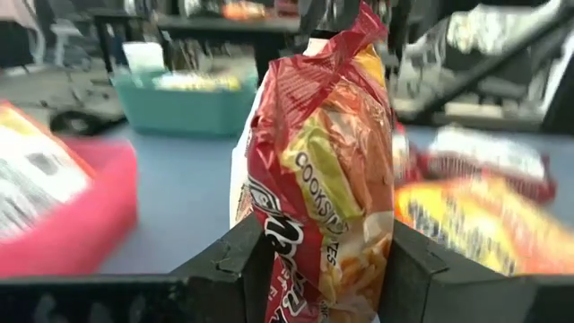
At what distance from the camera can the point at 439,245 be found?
72 mm

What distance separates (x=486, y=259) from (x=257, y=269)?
0.558 feet

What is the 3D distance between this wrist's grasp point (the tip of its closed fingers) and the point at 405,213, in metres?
0.14

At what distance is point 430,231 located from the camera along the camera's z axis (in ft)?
0.68

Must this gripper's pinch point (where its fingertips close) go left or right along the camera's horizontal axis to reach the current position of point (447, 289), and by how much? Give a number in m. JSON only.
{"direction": "right", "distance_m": 0.019}

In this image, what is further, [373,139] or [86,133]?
[86,133]

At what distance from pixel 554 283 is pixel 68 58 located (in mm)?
4199

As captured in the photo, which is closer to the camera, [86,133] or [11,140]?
[11,140]

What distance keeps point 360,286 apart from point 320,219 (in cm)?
2.5

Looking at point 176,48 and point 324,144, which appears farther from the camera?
point 176,48

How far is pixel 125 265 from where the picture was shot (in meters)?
0.21

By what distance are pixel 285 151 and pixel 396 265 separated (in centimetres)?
4.0

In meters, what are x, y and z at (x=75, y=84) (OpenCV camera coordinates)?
(-2.663, -0.988, 3.580)

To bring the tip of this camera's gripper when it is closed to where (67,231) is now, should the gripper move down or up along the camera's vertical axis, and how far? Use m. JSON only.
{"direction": "down", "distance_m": 0.022}

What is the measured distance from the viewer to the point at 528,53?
0.44 metres

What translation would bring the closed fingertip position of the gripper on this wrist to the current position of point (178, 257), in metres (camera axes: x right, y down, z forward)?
(-0.096, 0.053, 0.113)

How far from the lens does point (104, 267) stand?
0.21m

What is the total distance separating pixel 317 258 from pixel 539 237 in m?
0.20

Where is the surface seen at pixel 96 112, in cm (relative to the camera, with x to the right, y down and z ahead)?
(-29.4, -7.8, 43.8)

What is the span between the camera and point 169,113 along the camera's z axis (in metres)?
0.41

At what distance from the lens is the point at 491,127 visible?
19.27 inches

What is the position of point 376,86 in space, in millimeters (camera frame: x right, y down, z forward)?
(26, -23, 86)

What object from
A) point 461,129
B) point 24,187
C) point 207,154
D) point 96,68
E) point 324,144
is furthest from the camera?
point 96,68

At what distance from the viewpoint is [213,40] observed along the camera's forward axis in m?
0.90

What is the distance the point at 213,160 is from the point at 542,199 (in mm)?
359

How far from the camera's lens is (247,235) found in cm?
7.6

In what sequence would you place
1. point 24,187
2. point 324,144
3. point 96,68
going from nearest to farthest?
point 324,144 < point 24,187 < point 96,68
